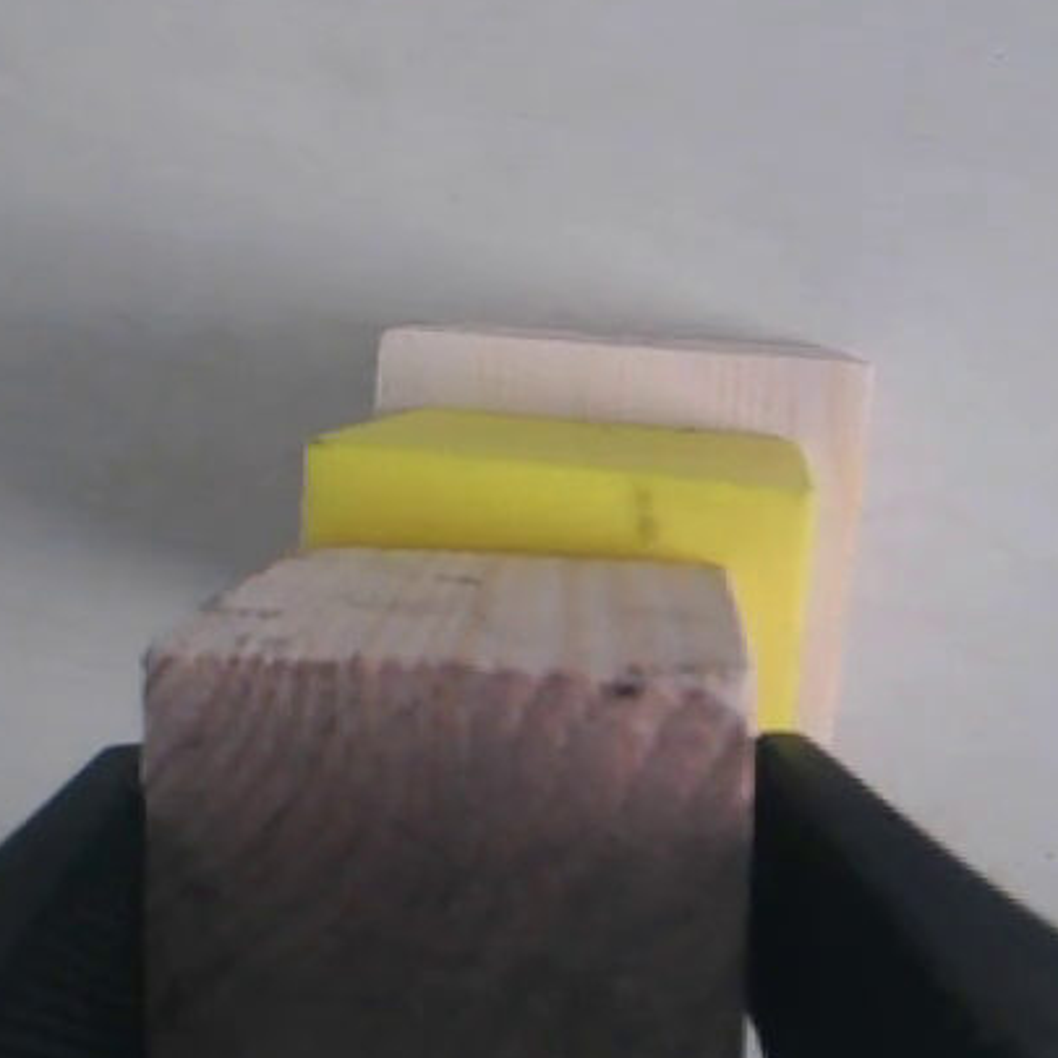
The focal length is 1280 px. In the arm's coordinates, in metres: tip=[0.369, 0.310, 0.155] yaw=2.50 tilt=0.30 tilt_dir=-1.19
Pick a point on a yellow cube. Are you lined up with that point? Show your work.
Yellow cube: pixel (471, 481)
Where the gripper would land: (455, 839)
Gap right in the image: about -0.008 m
Gap up in the image: about 0.025 m
Image right, in the arm's axes = (cos(yaw), sin(yaw)) = (cos(2.50), sin(2.50)) = (-0.801, 0.598)
Image up, in the arm's axes = (-sin(yaw), cos(yaw)) = (-0.598, -0.801)
Move = gap right * image right + gap up * image up = -0.008 * (-0.801, 0.598) + 0.025 * (-0.598, -0.801) = (-0.009, -0.025) m
New position = tip + move = (0.369, 0.310) + (-0.009, -0.025) = (0.360, 0.285) m
Distance to move = sqrt((-0.009)^2 + (-0.025)^2) = 0.027 m
Lined up (within 0.02 m)? 0.027 >= 0.02, so no
